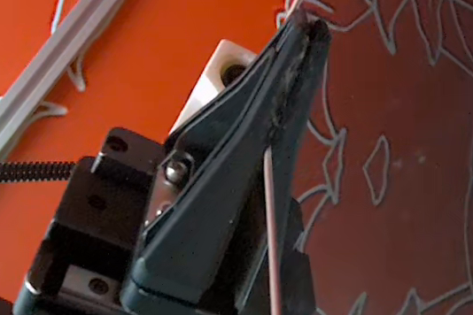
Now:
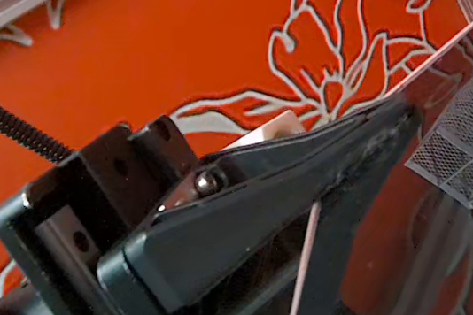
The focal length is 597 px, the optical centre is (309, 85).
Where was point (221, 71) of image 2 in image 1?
hidden
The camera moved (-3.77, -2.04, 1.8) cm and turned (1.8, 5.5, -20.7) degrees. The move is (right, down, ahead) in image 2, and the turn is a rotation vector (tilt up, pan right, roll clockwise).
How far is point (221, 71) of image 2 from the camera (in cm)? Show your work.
Match in image 1: hidden, so can't triangulate
Depth ≈ 67.8 cm
